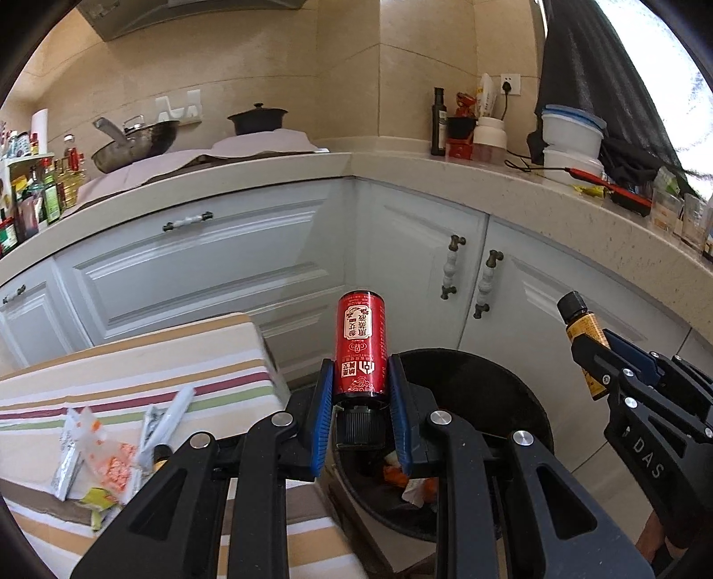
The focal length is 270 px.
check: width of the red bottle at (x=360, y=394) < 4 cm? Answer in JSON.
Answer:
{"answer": true}
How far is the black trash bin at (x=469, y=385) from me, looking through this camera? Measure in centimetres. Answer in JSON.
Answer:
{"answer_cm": 37.6}
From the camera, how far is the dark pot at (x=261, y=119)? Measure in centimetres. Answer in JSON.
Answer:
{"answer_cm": 66.2}
